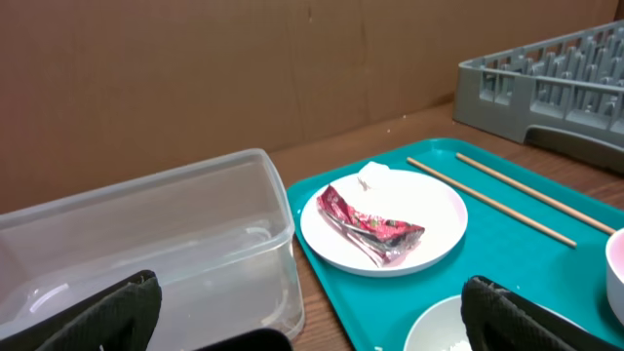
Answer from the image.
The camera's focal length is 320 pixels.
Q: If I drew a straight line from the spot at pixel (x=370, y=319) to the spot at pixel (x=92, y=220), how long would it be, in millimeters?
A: 320
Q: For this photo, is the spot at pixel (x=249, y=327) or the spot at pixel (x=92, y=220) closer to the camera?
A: spot at pixel (x=249, y=327)
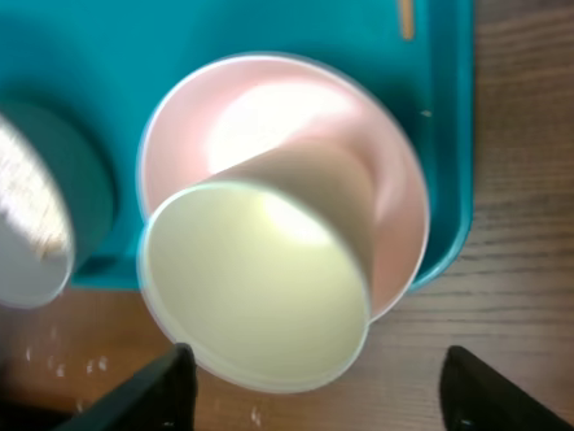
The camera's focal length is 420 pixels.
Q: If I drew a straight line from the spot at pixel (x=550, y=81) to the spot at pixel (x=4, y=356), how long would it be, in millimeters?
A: 451
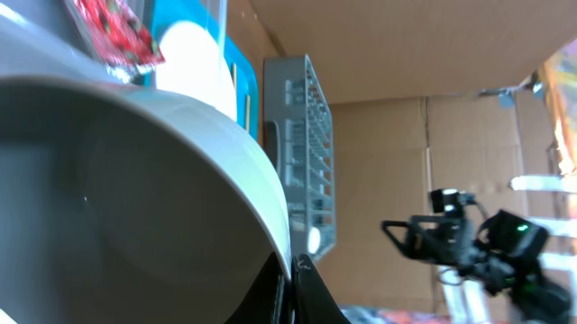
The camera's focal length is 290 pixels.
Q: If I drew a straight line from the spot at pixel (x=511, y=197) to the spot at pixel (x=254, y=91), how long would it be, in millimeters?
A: 995
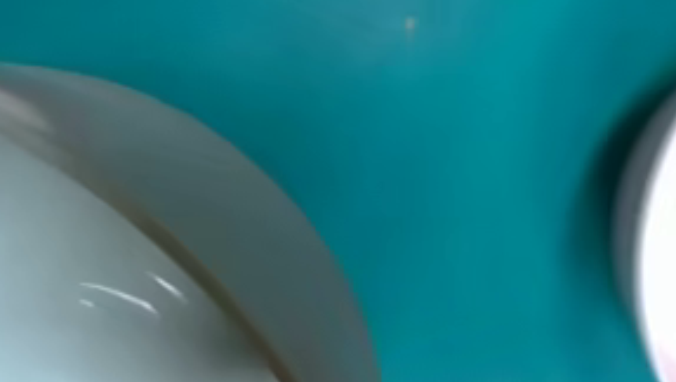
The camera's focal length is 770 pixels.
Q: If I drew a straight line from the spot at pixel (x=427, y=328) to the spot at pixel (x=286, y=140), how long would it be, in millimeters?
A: 63
